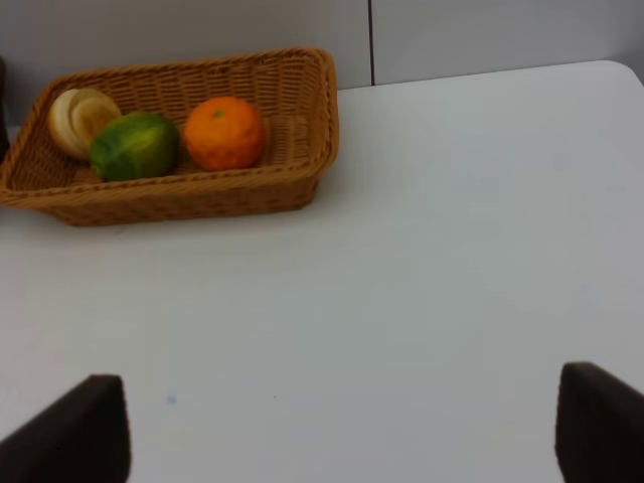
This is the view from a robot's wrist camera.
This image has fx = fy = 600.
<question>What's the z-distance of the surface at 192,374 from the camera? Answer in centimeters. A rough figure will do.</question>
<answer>approximately 44 centimeters</answer>
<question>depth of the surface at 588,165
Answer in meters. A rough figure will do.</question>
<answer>approximately 0.54 meters</answer>
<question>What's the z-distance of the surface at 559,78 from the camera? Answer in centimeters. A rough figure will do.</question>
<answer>approximately 63 centimeters</answer>
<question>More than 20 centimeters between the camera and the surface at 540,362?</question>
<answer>yes</answer>
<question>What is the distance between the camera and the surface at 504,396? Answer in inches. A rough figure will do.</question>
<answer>approximately 16 inches</answer>
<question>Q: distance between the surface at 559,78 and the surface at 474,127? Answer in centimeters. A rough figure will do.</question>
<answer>approximately 12 centimeters</answer>
